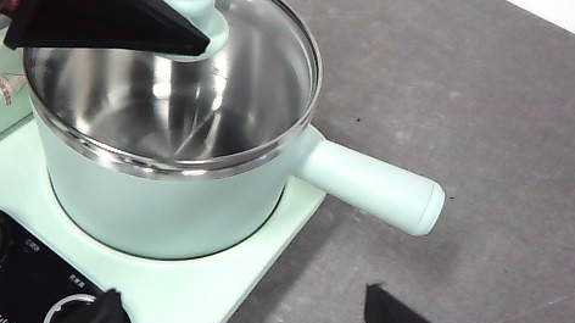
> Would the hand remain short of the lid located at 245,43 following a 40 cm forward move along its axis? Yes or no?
No.
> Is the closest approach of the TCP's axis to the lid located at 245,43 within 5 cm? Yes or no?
Yes.
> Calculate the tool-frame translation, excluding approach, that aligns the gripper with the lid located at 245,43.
0.1 cm right, then 2.7 cm up.
